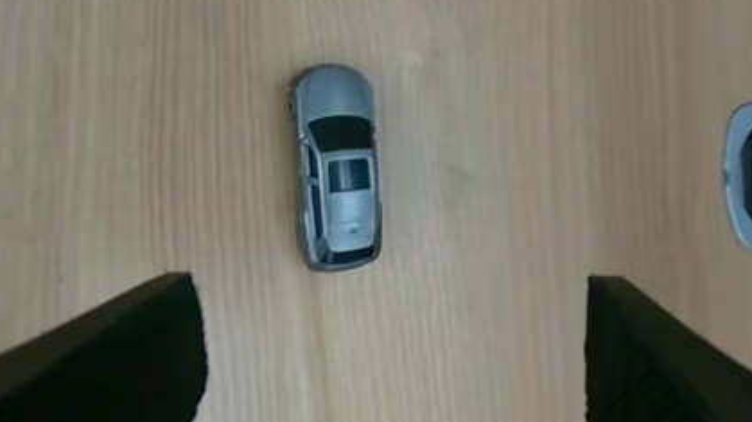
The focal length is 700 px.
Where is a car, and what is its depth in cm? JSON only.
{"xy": [338, 221], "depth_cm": 22.3}
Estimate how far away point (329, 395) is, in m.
0.240
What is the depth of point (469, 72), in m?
0.269
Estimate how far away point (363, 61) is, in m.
0.251
